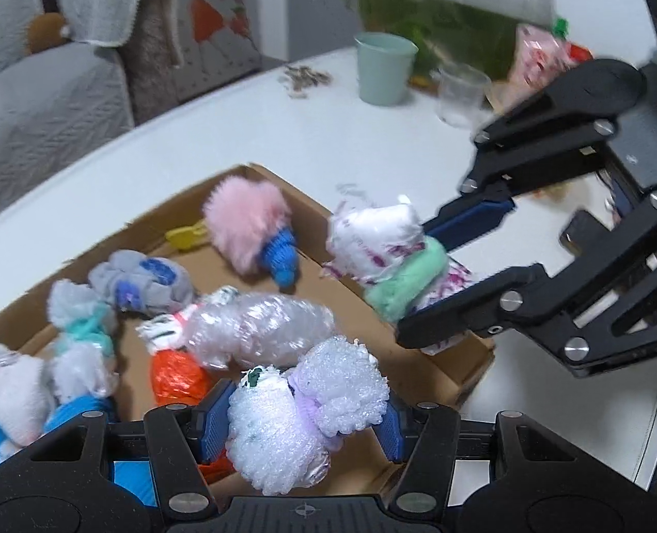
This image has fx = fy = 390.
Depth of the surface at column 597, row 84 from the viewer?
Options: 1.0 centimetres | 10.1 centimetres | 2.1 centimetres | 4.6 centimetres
10.1 centimetres
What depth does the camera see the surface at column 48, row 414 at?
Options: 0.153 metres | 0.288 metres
0.153 metres
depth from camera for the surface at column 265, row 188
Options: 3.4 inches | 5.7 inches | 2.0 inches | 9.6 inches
9.6 inches
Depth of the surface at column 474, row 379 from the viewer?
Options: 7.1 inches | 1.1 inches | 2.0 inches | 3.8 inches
7.1 inches
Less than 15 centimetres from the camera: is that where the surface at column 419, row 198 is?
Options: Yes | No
No
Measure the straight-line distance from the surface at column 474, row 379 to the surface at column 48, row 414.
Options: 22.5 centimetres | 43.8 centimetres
22.5 centimetres
